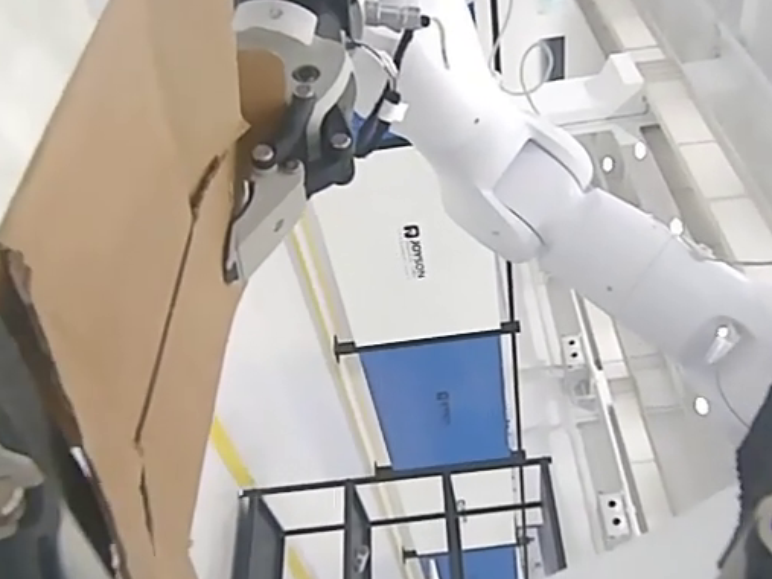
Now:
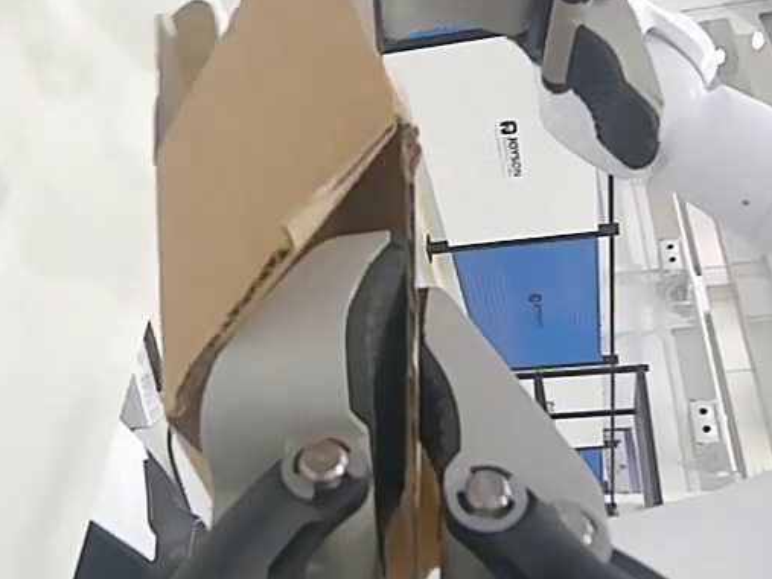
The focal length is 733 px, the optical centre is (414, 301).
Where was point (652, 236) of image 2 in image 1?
[554, 333]
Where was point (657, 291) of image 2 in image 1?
[561, 386]
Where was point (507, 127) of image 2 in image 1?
[410, 231]
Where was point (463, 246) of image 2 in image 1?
[370, 346]
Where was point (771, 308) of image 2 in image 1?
[668, 399]
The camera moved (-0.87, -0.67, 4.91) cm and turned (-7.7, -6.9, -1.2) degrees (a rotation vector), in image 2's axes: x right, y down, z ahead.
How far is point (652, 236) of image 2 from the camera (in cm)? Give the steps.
Match in image 1: (554, 333)
Lens distortion: small
Corrected for the turn = (554, 333) rotated by (7.7, 6.9, 1.2) degrees = (649, 238)
Parallax in x = 649 − 652 = -3 px, too small to triangulate
Depth ≈ 560.4 cm
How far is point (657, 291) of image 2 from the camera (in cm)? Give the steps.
Match in image 1: (561, 386)
Lens distortion: small
Corrected for the turn = (561, 386) rotated by (7.7, 6.9, 1.2) degrees = (653, 292)
Parallax in x = 653 − 657 = -4 px, too small to triangulate
Depth ≈ 552.3 cm
